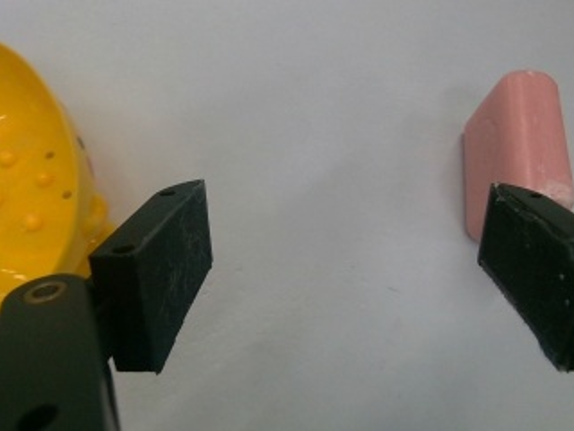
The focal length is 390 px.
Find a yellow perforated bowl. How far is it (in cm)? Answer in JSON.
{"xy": [4, 169], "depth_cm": 17.5}
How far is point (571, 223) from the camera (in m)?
0.081
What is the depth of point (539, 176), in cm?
16.6
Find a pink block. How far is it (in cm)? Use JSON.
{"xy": [515, 142], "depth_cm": 17.7}
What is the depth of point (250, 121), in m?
0.226
